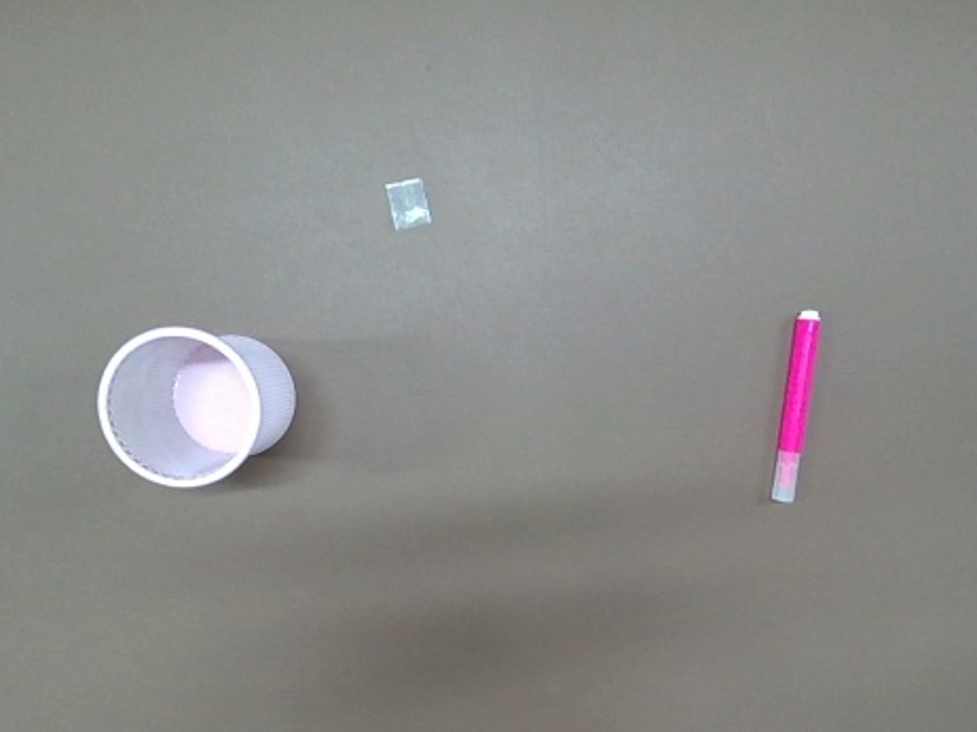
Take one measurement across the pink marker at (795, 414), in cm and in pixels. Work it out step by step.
Physical size ≈ 13.1 cm
Edges: (783, 502), (810, 311)
Size in the image = √((810 - 783)² + (502 - 311)²) = 193 px
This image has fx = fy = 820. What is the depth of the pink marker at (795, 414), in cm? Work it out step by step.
Depth = focal length · physical size / size in the image = 820 · 13.1 / 193 = 55.7 cm
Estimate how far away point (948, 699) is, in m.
0.603
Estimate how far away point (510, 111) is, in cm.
52.6
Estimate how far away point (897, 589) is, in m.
0.588
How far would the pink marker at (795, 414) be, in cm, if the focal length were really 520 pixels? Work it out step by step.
Depth = focal length · physical size / size in the image = 520 · 13.1 / 193 = 35.3 cm
